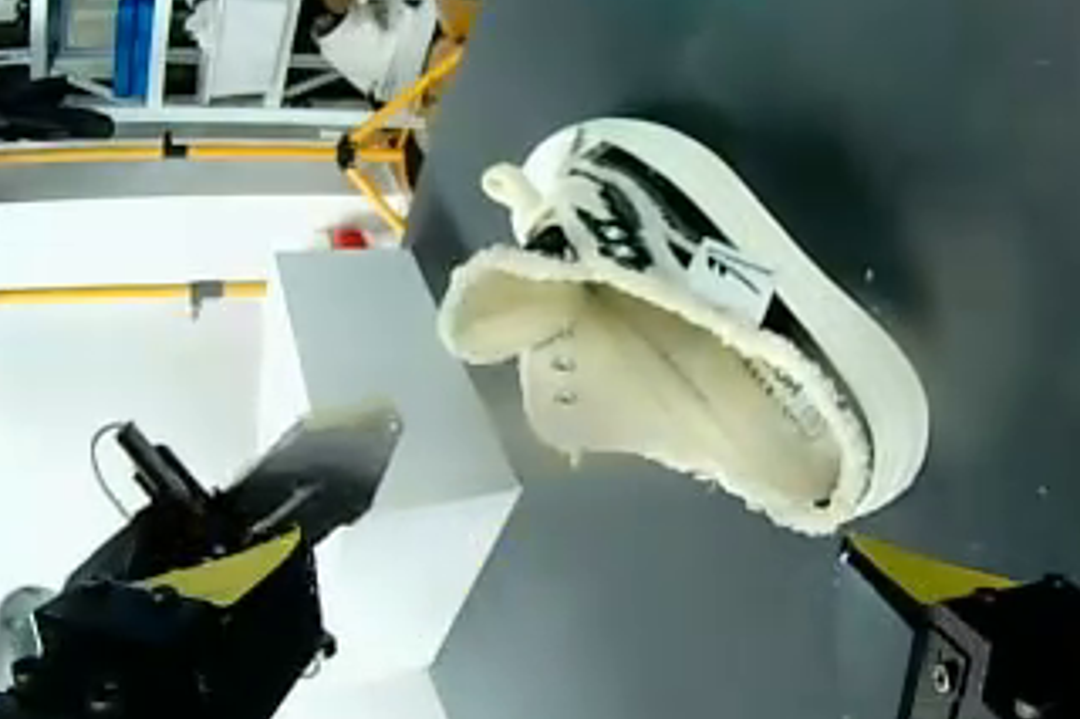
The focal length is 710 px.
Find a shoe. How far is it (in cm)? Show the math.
Pixel: (680, 362)
Edges: (570, 459), (788, 233)
Apparent size = sqrt((788 - 570)^2 + (459 - 233)^2) = 314 px
True size: about 12.7 cm
Depth = focal length * true size / apparent size = 710 * 12.7 / 314 = 28.7 cm
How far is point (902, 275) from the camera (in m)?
0.258
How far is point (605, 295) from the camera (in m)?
0.308
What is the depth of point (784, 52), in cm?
30.0
